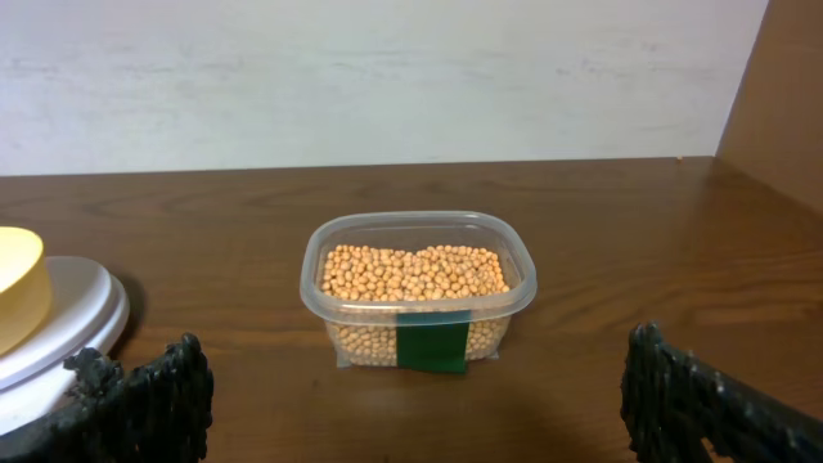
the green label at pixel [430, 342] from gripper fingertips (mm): 185
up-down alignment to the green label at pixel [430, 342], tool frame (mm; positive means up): -111
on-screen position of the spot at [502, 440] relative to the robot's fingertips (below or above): below
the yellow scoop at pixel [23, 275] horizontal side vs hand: left
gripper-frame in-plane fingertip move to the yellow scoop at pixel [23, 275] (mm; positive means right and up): -238, -61
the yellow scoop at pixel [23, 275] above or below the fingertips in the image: above
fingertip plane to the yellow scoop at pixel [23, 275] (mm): 147
